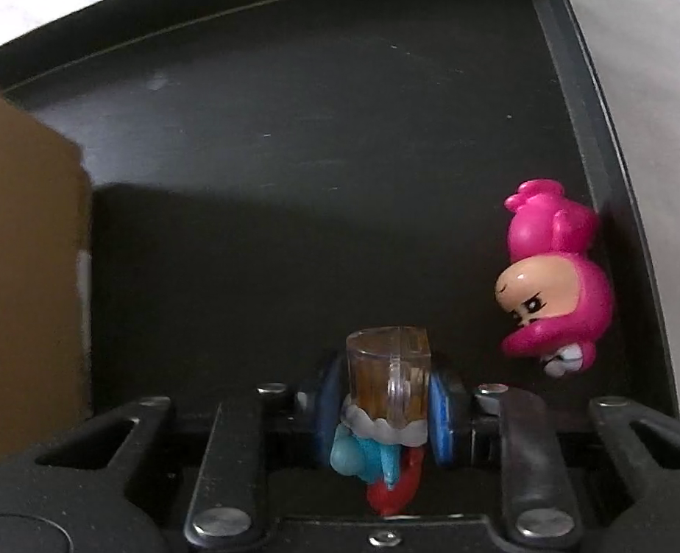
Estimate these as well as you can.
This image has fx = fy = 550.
Locate any toy with one point. If something is missing from the image, reply not visible. -> <387, 409>
Distance of the spot at pixel <496, 67> from the lens? -> 8.2 inches
How far is the smooth black tray at <341, 129> away from the spot at pixel <581, 395>? If something is missing from the image, reply not visible. -> 5.4 inches
Which one is closer to the lens, the spot at pixel <637, 454> or the spot at pixel <229, 315>, in this image? -> The spot at pixel <637, 454>
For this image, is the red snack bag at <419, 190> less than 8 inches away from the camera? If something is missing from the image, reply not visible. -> not visible
